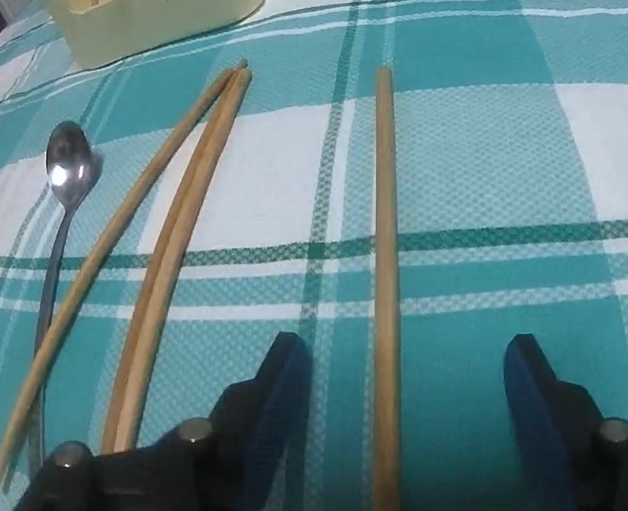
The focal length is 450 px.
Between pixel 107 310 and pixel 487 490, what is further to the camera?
pixel 107 310

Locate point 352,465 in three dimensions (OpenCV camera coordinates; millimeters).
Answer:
(8, 57, 114)

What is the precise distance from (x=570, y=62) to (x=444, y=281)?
129mm

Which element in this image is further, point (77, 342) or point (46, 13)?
point (46, 13)

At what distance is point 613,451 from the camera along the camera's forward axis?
6.3cm

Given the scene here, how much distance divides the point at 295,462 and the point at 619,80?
201 mm

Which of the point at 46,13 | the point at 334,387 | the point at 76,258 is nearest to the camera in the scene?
the point at 334,387

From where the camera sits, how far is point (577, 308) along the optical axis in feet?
0.38

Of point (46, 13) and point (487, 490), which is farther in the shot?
point (46, 13)

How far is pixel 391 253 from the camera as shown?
14.5 cm

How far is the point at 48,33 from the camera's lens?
0.40m

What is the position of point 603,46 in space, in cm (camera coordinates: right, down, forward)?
(14.0, -10.4, 17.2)

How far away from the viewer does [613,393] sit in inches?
3.95

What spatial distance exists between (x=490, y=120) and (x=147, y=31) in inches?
9.29

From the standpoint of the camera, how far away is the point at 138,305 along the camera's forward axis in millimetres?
161

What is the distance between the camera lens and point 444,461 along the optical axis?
4.24 inches

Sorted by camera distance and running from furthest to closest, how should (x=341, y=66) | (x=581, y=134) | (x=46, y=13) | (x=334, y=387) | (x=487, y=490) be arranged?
(x=46, y=13)
(x=341, y=66)
(x=581, y=134)
(x=334, y=387)
(x=487, y=490)

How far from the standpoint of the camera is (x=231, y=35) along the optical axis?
25.5 centimetres

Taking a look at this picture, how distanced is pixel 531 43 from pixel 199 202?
0.17 metres

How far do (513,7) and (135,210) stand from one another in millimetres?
222

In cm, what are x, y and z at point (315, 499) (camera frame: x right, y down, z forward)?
(-0.2, 6.7, 11.2)

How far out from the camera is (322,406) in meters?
0.12

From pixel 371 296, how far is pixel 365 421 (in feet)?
0.13
